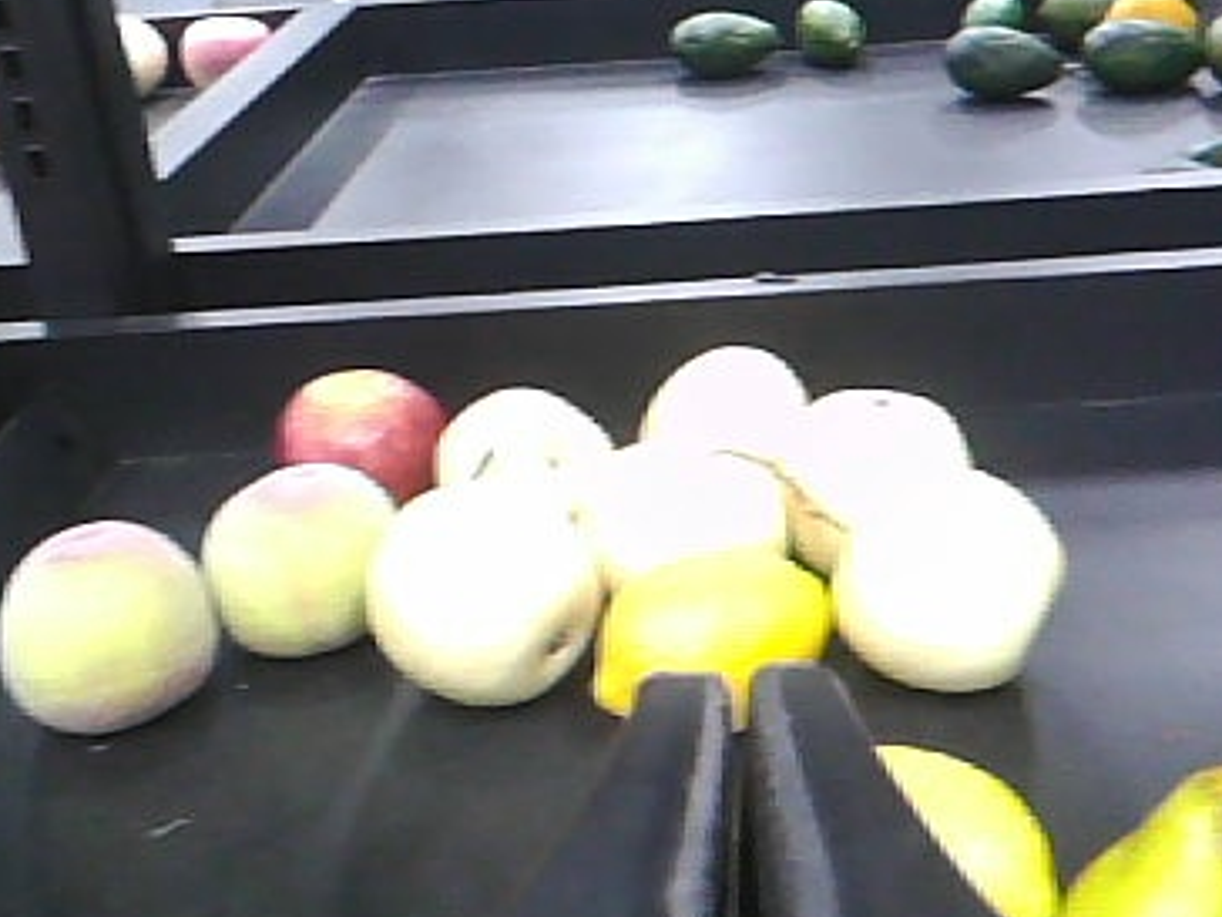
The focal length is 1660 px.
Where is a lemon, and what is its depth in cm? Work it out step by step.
Pixel: (743, 613)
Edge pixels: (601, 624), (825, 643)
Span in pixels = √((825 − 601)² + (643 − 624)²) = 225 px
Actual span ≈ 8.1 cm
Distance = focal length × actual span / span in pixels = 1660 × 8.1 / 225 = 59.8 cm
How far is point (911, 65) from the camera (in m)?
1.51
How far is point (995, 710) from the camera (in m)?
0.60
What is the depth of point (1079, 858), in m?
0.53
